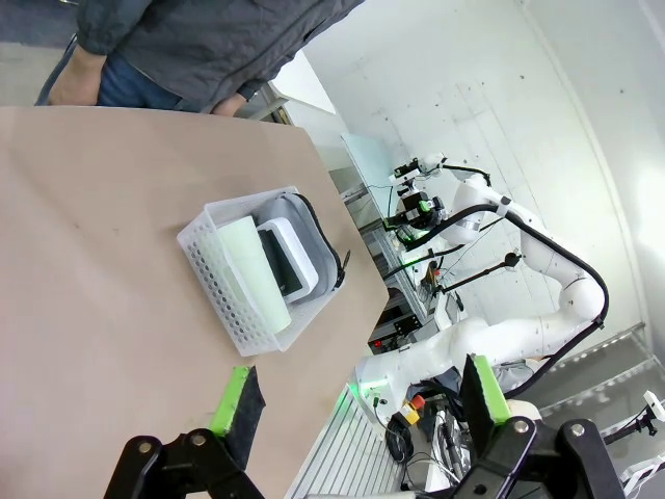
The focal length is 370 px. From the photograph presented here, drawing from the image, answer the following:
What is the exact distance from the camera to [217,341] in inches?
18.76

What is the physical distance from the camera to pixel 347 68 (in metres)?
2.942

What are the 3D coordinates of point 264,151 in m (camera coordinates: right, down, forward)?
(-0.174, -0.271, 0.824)

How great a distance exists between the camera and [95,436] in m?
0.273

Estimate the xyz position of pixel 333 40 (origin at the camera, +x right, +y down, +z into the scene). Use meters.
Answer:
(-0.062, -2.020, 2.898)

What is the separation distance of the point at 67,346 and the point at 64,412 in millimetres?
64

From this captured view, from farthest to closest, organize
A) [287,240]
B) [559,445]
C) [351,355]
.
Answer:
1. [351,355]
2. [287,240]
3. [559,445]

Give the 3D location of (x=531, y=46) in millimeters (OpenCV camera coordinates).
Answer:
(1556, -1808, 2399)

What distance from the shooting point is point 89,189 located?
1.229ft

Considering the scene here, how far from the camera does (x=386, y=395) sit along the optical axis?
1001 millimetres

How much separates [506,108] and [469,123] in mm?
339

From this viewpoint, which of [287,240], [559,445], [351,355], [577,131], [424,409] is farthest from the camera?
[577,131]

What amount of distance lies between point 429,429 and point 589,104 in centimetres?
262.8

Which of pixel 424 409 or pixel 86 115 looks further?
pixel 424 409

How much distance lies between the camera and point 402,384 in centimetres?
101.0

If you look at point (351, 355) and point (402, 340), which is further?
point (402, 340)

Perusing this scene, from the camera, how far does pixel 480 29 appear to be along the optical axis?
250.2 centimetres

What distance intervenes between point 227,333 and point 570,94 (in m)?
3.142

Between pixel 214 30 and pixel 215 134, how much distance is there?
217mm

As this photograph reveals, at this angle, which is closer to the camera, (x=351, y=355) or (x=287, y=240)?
(x=287, y=240)

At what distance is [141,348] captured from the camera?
1.203ft

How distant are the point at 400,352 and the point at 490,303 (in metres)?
2.337

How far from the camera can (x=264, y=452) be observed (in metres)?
0.455
